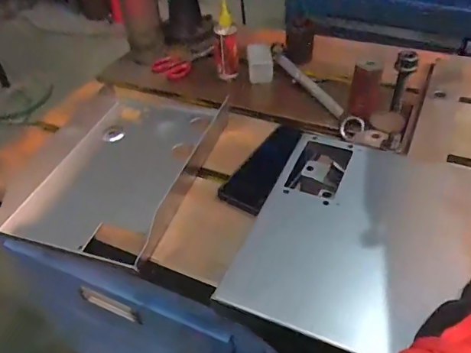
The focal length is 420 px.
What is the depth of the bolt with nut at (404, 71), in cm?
54.2
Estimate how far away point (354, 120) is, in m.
0.609
